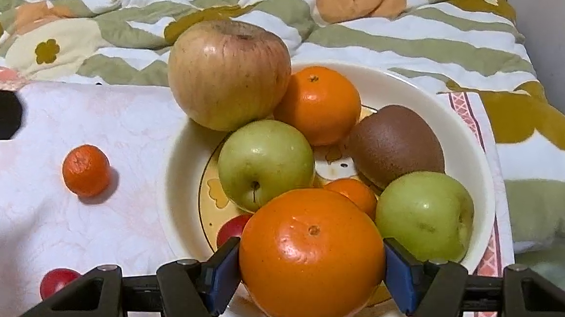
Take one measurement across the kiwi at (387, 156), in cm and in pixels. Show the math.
Real span ≈ 5.3 cm
Endpoints: (362, 175), (429, 126)
Span in the image = √((429 − 362)² + (175 − 126)²) = 83 px
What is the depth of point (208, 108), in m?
0.197
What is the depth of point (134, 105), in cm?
29.3
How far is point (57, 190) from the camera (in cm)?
23.2
